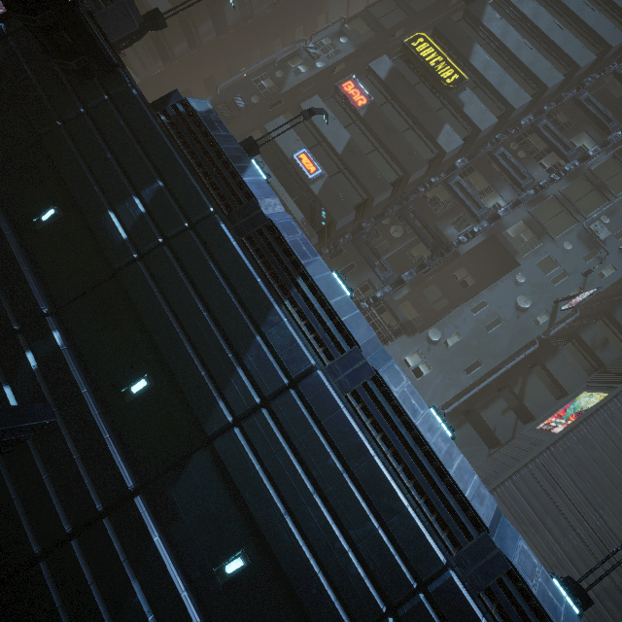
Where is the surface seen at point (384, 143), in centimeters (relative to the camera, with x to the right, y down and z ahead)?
(502, -1148, 2130)

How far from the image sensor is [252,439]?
8.61 m

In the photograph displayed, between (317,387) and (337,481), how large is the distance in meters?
2.51

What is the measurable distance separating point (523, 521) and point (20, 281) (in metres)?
26.2

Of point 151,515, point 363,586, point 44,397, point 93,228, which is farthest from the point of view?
point 93,228

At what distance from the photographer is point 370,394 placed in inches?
370

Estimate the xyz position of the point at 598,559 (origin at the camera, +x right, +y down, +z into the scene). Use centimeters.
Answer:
(1599, 1382, 1731)

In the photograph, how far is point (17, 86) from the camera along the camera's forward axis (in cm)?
1128

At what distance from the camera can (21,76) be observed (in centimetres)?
1138

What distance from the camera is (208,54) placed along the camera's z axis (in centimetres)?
3192

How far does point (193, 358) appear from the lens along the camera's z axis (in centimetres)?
912

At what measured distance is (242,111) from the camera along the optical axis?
939 inches

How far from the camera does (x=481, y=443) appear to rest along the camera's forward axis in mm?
21469

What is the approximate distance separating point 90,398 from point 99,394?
0.24 m

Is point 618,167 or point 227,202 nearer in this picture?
point 227,202

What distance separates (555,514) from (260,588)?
1868cm

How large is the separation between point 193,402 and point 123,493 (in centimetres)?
294

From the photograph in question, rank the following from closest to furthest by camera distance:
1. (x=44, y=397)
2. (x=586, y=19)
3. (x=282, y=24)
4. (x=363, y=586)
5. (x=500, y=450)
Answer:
(x=363, y=586) → (x=44, y=397) → (x=500, y=450) → (x=586, y=19) → (x=282, y=24)

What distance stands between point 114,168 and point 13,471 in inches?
377

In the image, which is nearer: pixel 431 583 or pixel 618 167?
pixel 431 583

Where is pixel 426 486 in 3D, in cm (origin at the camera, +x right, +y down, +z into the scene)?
(320, 487, 864)

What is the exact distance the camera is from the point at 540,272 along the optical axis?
22.2 m

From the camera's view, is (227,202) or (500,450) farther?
(500,450)
